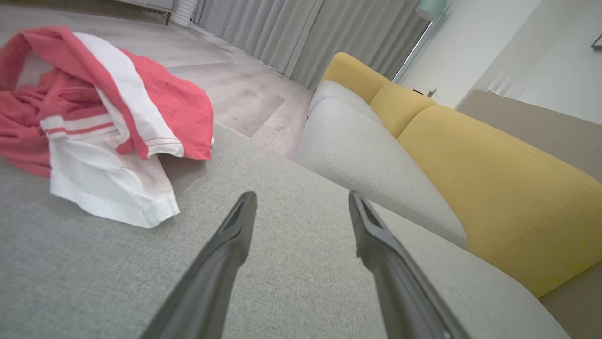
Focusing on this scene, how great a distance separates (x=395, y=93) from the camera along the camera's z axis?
2.089 metres

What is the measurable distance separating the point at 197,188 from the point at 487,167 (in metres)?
1.019

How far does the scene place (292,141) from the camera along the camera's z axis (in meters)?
1.540

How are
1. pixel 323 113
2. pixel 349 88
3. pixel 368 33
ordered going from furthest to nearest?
pixel 368 33 → pixel 349 88 → pixel 323 113

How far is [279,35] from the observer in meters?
3.219

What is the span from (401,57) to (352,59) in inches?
43.93

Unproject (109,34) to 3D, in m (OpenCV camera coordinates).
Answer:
(-1.286, -0.978, 1.467)

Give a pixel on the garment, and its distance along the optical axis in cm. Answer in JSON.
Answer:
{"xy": [103, 117], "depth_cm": 20.2}

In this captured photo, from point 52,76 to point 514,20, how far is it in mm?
2444

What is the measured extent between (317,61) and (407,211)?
3.258m

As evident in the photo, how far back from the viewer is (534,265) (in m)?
0.666

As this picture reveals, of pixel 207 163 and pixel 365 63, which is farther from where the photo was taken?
pixel 365 63

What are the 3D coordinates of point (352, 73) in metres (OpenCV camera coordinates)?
(0.580, -1.225, 2.638)

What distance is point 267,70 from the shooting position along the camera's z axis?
3.050 meters

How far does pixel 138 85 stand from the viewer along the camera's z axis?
0.217 meters

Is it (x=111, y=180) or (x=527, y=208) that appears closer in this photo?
(x=111, y=180)

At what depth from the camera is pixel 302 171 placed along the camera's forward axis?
42.6cm

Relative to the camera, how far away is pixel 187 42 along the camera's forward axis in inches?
87.99
